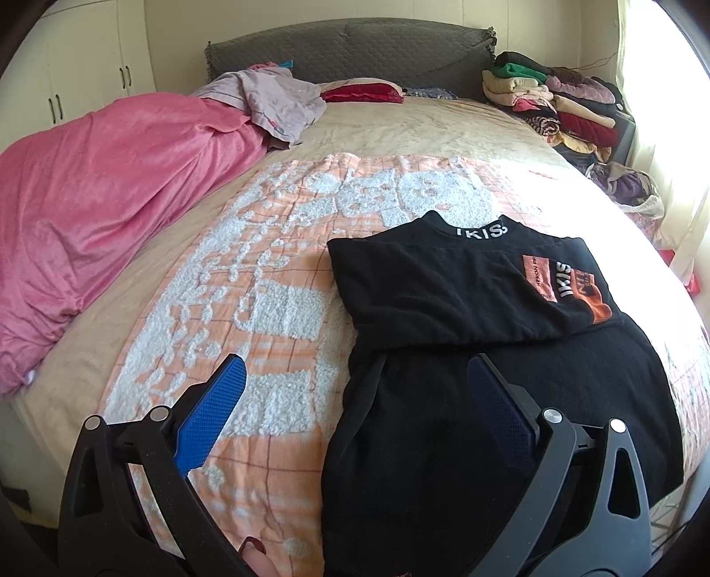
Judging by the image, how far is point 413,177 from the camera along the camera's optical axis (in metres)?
0.50

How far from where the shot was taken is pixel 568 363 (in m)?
0.20

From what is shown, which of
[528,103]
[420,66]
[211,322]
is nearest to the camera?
[211,322]

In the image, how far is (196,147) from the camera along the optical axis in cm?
43.6

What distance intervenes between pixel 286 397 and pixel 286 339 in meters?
0.06

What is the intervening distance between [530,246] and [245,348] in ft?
1.28

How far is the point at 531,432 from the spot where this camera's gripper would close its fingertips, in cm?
8.9

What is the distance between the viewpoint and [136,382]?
0.710 feet

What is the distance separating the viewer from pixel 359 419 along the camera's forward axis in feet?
0.59

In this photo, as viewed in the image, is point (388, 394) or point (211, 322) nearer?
point (388, 394)

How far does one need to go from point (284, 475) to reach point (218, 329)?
173mm

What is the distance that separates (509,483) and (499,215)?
0.40m

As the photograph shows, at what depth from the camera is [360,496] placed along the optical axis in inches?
5.67

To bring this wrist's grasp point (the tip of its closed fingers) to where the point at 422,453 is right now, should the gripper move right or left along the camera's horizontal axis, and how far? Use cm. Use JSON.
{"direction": "right", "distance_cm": 4.8}

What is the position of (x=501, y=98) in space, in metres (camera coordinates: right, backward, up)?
(0.922, -1.247, 1.159)

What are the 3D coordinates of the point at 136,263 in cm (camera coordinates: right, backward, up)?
(-39.3, -37.6, 3.5)

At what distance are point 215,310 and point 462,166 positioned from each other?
0.57 meters

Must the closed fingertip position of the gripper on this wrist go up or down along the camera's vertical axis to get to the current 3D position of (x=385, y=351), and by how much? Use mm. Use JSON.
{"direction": "down", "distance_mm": 23}

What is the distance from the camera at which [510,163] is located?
1.978 feet

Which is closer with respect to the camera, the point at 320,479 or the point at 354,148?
the point at 320,479

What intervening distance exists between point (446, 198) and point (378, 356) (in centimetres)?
33.0

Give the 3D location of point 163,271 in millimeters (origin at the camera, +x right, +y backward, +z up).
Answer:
(-294, -347, 17)

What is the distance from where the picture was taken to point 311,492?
15.5cm

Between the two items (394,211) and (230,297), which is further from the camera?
(394,211)

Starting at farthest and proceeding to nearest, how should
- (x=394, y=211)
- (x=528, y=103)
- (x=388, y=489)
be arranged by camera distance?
(x=528, y=103) → (x=394, y=211) → (x=388, y=489)

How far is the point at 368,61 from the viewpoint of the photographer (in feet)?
4.62

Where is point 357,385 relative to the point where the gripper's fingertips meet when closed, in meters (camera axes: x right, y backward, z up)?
(0.003, -0.076, -0.046)
